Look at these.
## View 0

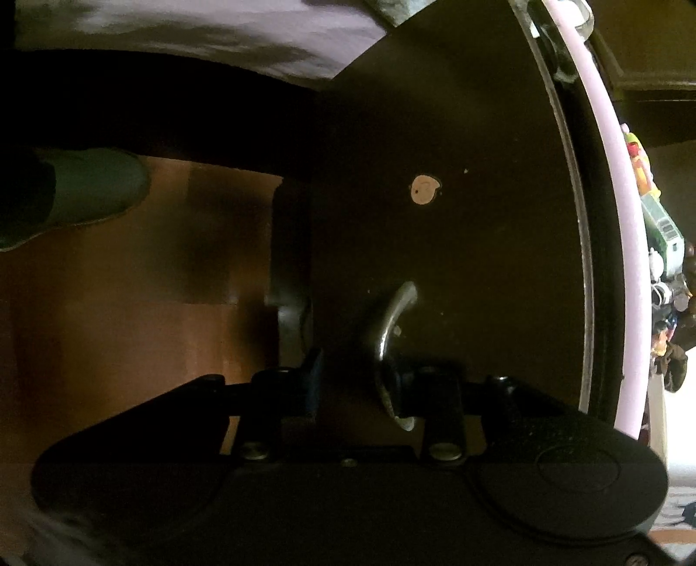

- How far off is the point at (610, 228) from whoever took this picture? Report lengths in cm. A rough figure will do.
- roughly 13 cm
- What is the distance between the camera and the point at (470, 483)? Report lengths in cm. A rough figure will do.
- roughly 5 cm
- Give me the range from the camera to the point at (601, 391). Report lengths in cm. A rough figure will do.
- roughly 13 cm
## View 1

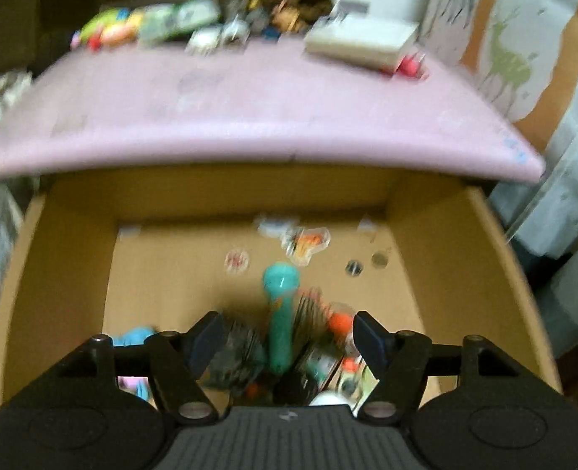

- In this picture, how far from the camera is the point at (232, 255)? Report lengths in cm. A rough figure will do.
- roughly 34 cm
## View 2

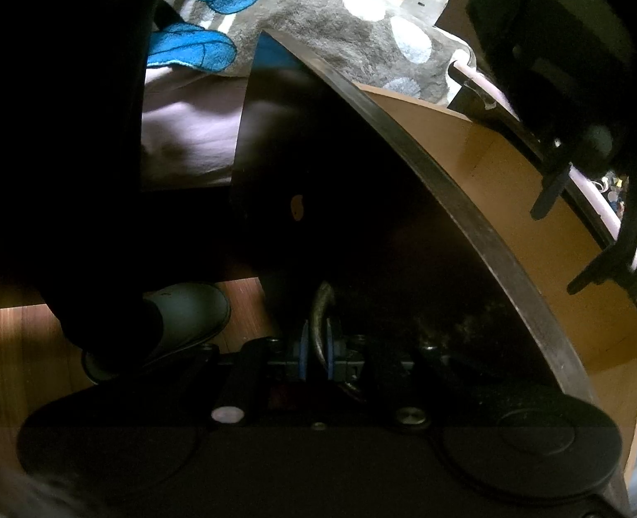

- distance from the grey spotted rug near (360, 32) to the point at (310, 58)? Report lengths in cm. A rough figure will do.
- roughly 20 cm
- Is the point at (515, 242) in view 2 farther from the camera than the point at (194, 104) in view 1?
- yes
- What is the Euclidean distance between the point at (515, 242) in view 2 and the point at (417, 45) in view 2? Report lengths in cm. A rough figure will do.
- roughly 29 cm
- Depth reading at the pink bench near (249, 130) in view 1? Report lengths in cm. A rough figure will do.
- roughly 17 cm
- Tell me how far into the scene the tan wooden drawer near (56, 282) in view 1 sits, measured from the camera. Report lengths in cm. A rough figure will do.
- roughly 20 cm
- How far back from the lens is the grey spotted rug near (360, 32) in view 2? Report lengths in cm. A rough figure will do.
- roughly 29 cm
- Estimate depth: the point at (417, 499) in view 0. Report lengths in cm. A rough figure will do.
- roughly 4 cm
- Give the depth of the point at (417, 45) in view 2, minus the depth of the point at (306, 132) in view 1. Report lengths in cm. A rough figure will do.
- 16 cm
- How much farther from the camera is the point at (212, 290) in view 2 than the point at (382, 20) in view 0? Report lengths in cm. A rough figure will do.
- 23 cm
